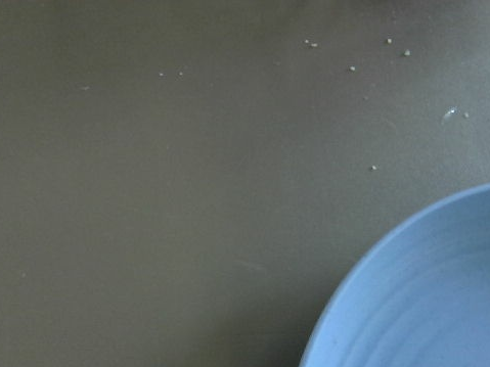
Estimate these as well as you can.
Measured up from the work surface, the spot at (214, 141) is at 0.0 in.
